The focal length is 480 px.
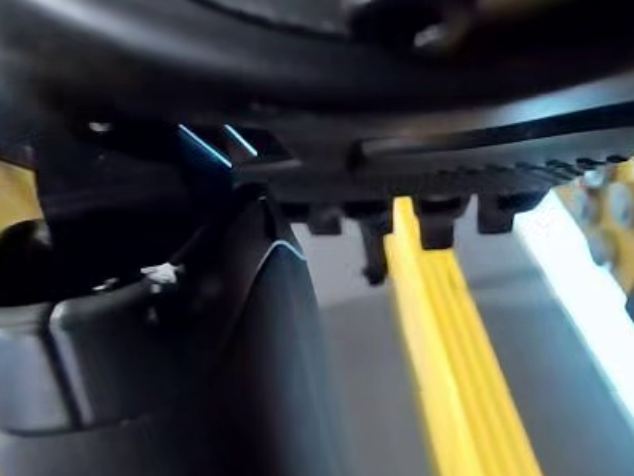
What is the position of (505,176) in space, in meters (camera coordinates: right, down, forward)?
(0.032, -0.010, 0.079)

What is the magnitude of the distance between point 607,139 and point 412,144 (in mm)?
29

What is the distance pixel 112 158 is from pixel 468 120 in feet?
0.16

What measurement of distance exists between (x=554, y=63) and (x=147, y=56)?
0.159 ft

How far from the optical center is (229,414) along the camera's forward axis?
0.205 ft

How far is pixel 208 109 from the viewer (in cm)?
6.5

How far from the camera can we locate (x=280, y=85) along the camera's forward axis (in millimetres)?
61

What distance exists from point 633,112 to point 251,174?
0.06 metres

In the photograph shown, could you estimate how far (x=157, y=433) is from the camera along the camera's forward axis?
0.06 meters

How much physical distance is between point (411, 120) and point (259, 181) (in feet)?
0.09

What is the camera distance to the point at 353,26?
5.8 centimetres

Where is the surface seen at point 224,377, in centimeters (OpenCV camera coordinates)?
(-1.2, 1.8, 6.2)

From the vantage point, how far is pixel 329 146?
0.230ft

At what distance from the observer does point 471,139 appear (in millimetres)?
68

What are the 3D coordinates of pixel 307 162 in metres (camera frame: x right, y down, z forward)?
(-0.001, -0.011, 0.075)

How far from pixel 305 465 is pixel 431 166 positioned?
0.168 ft

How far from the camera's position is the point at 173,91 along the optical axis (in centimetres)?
6.3

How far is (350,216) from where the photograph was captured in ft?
0.32
